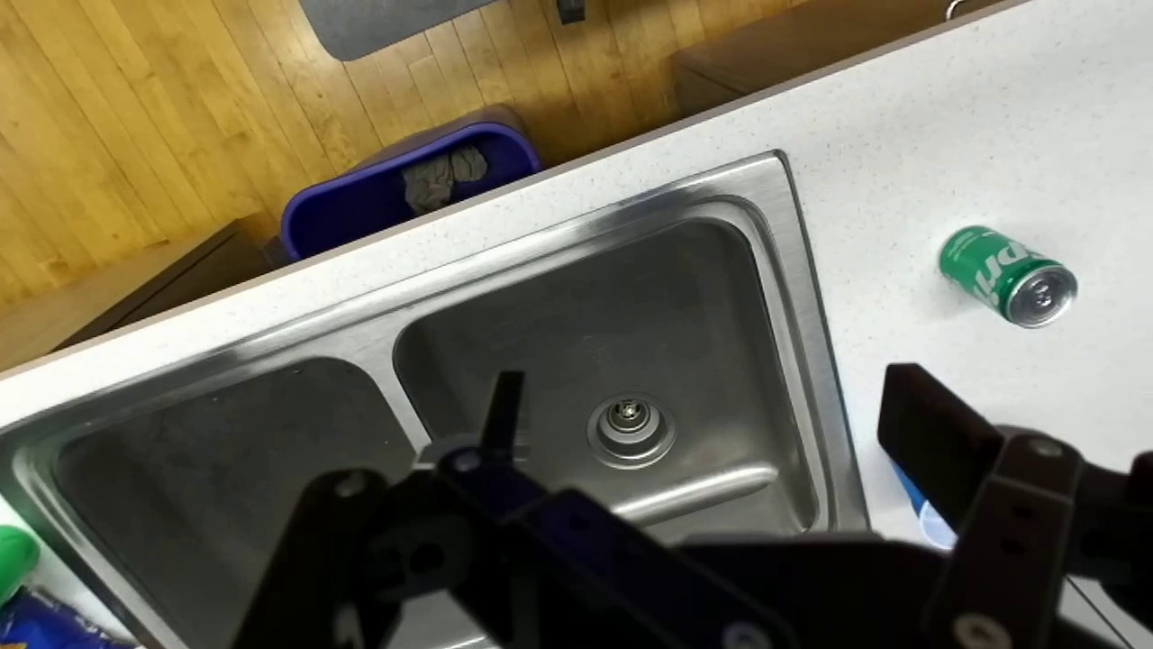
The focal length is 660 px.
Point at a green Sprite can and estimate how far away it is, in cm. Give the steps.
Position in the image: (1027, 287)
Opposite edges: (991, 307), (1022, 245)
Size in the image = √((1022 − 991)² + (307 − 245)²) = 69 px
True size ≈ 5.7 cm
Distance = focal length × true size / size in the image = 660 × 5.7 / 69 = 54.5 cm
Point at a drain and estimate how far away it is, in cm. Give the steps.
Position in the image: (630, 422)
Opposite edges: (588, 438), (671, 424)
Size in the image = √((671 − 588)² + (438 − 424)²) = 84 px
True size ≈ 10.5 cm
Distance = focal length × true size / size in the image = 660 × 10.5 / 84 = 82.5 cm
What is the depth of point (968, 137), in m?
0.56
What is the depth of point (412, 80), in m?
1.37
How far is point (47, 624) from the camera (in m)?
0.72
